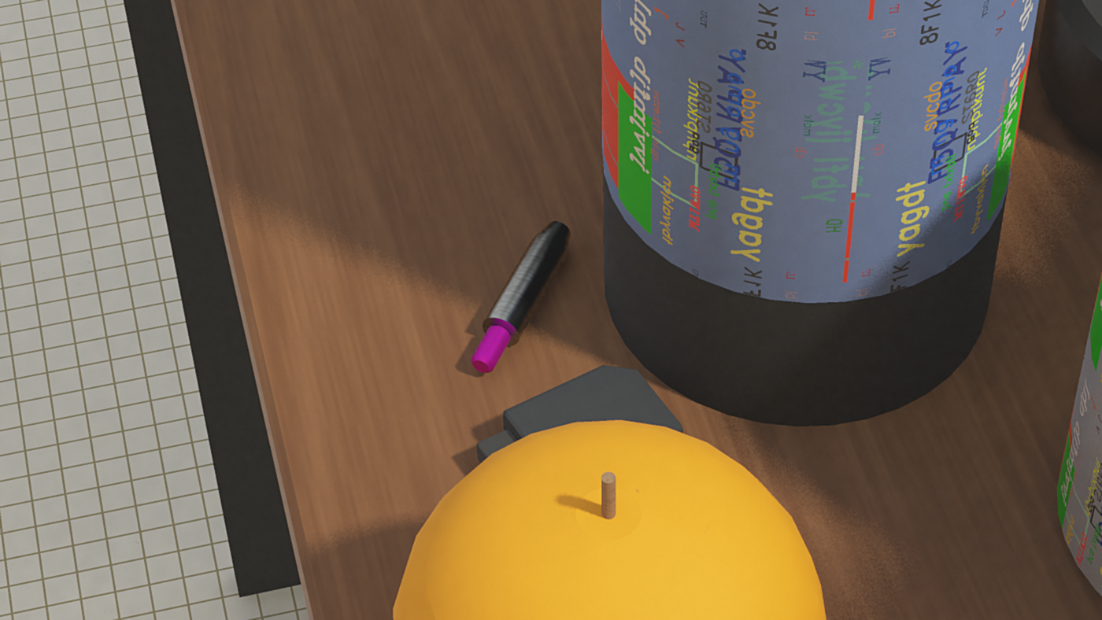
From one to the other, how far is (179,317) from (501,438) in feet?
4.096

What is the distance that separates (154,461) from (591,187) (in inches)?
43.93

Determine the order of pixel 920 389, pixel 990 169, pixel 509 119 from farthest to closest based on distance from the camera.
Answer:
pixel 509 119 > pixel 920 389 > pixel 990 169

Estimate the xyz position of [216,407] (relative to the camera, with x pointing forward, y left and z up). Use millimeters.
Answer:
(1452, 195, -57)

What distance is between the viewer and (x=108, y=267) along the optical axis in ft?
5.861

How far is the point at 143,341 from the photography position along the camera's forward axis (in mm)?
1737

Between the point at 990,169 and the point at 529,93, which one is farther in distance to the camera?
the point at 529,93

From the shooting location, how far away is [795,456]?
0.535m

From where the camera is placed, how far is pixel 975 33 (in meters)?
0.468

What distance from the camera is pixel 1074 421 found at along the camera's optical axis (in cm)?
49.8

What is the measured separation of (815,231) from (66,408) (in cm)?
126.4

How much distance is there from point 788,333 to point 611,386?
4.1 centimetres

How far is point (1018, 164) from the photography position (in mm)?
594

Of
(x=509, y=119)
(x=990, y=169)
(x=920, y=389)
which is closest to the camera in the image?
(x=990, y=169)

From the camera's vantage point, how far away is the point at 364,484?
1.748 ft

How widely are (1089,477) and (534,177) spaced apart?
0.165 m

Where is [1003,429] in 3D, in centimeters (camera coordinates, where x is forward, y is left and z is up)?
(53.9, -9.8, -2.6)

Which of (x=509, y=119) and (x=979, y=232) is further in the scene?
(x=509, y=119)

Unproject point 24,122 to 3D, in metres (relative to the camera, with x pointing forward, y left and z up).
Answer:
(1.890, 0.399, 0.142)

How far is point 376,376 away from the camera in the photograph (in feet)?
1.815

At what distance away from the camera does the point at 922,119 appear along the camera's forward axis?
18.81 inches

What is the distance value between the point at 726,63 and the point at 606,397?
93 millimetres

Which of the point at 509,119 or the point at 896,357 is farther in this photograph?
the point at 509,119
